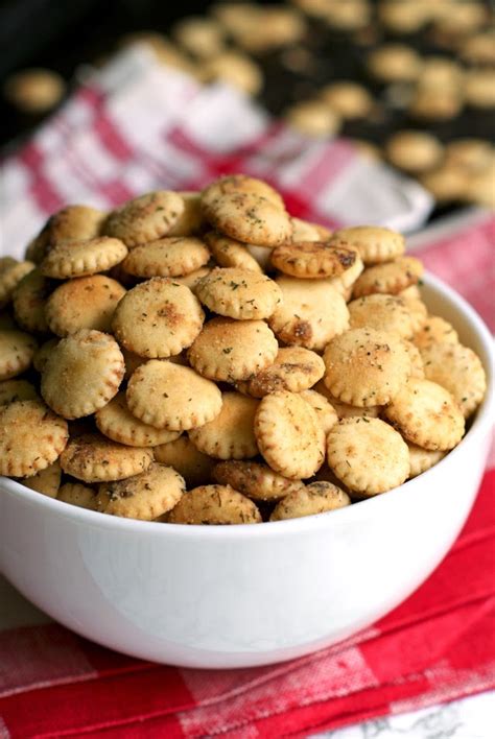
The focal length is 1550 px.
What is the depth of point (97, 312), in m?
0.396
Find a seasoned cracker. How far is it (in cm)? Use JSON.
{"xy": [171, 397], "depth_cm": 37.2}
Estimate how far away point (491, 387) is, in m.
0.413
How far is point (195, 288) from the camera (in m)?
0.396
